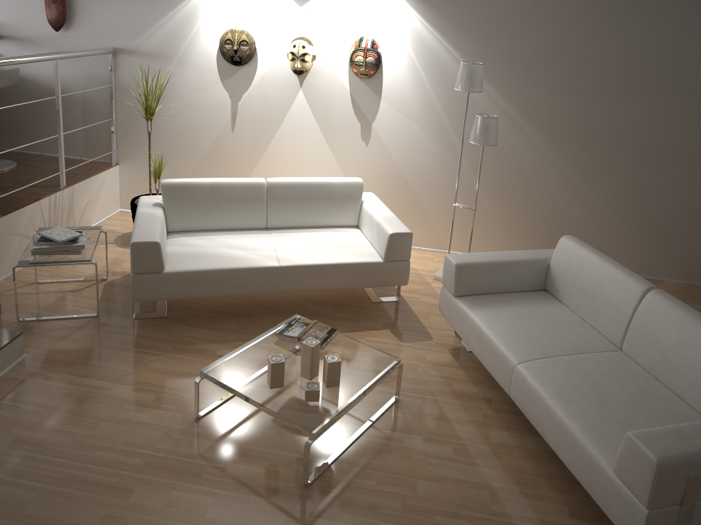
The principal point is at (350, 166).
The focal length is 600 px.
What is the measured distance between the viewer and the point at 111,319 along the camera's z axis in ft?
12.3

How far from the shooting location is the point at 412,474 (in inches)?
105

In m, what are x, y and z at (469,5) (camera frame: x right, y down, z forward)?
(0.92, -1.26, 4.65)

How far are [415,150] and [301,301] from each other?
5.36ft

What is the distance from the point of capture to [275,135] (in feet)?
17.0

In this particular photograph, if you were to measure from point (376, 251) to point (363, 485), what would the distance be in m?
1.73

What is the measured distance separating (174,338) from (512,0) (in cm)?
340

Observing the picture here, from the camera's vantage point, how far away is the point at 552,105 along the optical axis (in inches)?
186

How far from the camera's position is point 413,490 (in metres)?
2.57

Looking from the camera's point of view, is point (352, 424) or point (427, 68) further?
point (427, 68)

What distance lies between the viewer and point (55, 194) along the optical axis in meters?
4.63

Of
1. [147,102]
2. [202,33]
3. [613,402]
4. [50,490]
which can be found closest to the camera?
[50,490]

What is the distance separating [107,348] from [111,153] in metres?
2.49

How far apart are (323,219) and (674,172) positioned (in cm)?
278

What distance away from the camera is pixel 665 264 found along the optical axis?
489 cm

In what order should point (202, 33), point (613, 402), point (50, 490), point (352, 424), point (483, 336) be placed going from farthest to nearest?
point (202, 33), point (483, 336), point (352, 424), point (613, 402), point (50, 490)

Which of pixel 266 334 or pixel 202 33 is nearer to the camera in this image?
pixel 266 334

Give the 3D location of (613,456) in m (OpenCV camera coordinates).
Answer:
(1.01, 1.12, 2.31)

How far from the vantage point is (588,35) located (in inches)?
180

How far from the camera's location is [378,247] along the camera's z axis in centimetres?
406

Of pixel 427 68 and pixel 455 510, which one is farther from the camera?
pixel 427 68

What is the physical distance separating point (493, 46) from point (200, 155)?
268 centimetres

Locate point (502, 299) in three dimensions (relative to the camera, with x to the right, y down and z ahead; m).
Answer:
(0.89, 0.78, 3.50)
